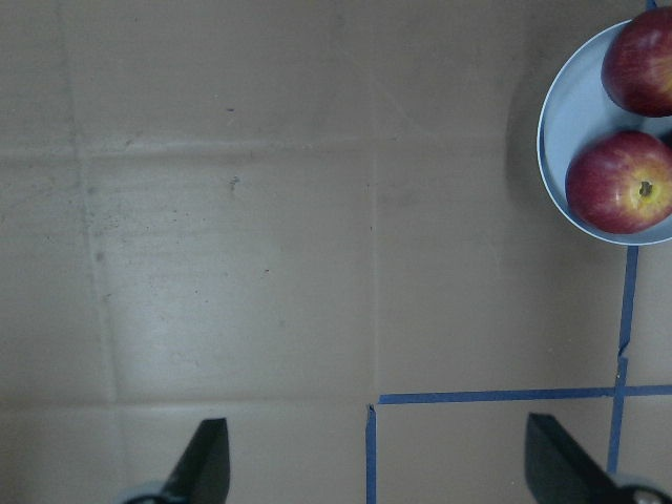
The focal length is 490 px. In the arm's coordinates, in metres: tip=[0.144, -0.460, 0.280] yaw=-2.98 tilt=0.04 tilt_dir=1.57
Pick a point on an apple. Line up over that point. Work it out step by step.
Apple: at (620, 177)
Going straight down, the gripper lands at: (354, 275)
Gap right in the picture ≈ 0.194 m
Gap up in the picture ≈ 0.082 m
Picture right, in the arm's axes = (cos(yaw), sin(yaw)) = (cos(-2.98), sin(-2.98)) = (-0.987, -0.161)
Picture up, in the arm's axes = (-sin(yaw), cos(yaw)) = (0.161, -0.987)
Move = gap right × picture right + gap up × picture up = 0.194 × (-0.987, -0.161) + 0.082 × (0.161, -0.987) = (-0.178, -0.112) m
New position = tip + move = (0.144, -0.460) + (-0.178, -0.112) = (-0.034, -0.572) m
Length of the move = √((-0.178)² + (-0.112)²) = 0.210 m
Already lined up (within 0.02 m)? 0.210 ≥ 0.02, so no
